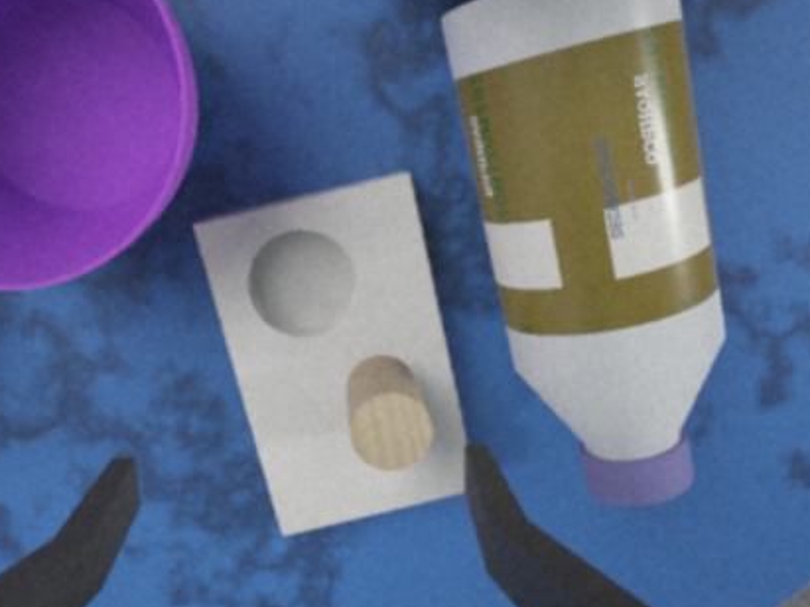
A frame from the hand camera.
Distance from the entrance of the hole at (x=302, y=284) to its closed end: 1.1 cm
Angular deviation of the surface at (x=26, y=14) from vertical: 89 degrees
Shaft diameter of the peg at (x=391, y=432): 2.0 cm
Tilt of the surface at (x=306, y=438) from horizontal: 0 degrees
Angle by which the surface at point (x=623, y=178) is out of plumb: 90 degrees
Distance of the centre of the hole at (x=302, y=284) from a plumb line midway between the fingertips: 2.1 cm
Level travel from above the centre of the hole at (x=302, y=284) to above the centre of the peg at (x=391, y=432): 3.8 cm
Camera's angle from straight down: 13 degrees
